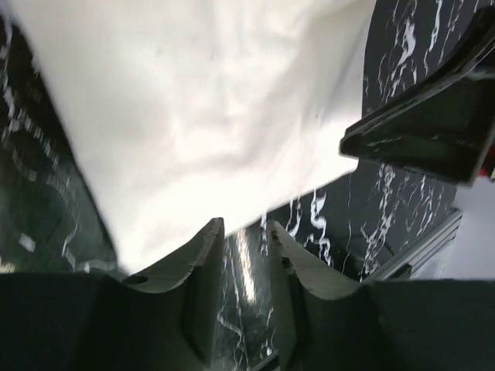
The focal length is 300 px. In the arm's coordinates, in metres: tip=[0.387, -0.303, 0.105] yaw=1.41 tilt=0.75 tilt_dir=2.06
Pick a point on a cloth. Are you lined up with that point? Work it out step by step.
Cloth: at (203, 110)
Where the gripper would land if lowered straight down: (184, 181)
Offset right in the image ≈ 0.017 m
Offset up in the image ≈ 0.044 m
Image right, in the arm's axes = (cos(yaw), sin(yaw)) = (cos(1.41), sin(1.41)) = (0.160, 0.987)
Image up, in the arm's axes = (-sin(yaw), cos(yaw)) = (-0.987, 0.160)
Move = offset right × image right + offset up × image up = 0.017 × (0.160, 0.987) + 0.044 × (-0.987, 0.160) = (-0.041, 0.024) m
Target = tip + move = (0.387, -0.303) + (-0.041, 0.024) = (0.346, -0.279) m
Distance to move = √((-0.041)² + 0.024²) = 0.048 m
Lined up (within 0.02 m)? 0.048 ≥ 0.02, so no
